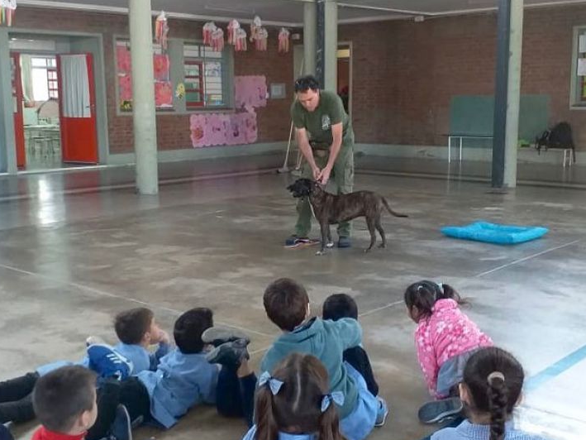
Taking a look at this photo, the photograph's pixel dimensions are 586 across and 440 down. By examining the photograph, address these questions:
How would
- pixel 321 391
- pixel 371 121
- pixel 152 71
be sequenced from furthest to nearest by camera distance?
1. pixel 371 121
2. pixel 152 71
3. pixel 321 391

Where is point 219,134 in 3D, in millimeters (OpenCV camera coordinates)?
(-1692, -1969, 17243)

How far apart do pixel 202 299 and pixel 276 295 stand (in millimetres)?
2403

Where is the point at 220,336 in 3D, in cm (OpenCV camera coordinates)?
(-31, 50, 324)

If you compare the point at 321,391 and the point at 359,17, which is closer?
the point at 321,391

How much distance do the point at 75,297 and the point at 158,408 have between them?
226 centimetres

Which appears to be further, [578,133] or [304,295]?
[578,133]

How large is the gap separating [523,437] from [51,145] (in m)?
17.3

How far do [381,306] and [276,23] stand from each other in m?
13.7

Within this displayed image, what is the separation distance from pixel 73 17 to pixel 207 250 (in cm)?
920

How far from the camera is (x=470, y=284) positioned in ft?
18.0

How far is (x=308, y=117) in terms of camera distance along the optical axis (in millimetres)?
6898

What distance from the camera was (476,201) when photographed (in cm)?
966

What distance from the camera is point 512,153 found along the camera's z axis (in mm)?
10922

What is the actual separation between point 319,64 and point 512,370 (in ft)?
36.1

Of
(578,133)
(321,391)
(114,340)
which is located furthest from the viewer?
(578,133)

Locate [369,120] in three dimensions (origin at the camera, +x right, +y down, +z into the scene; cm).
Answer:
(178, -234, 1755)

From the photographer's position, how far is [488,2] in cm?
1408

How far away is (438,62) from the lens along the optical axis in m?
16.2

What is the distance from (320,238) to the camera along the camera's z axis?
286 inches

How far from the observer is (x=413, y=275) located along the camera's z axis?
19.1 ft

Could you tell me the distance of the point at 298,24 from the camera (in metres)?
17.8

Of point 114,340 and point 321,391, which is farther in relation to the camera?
point 114,340
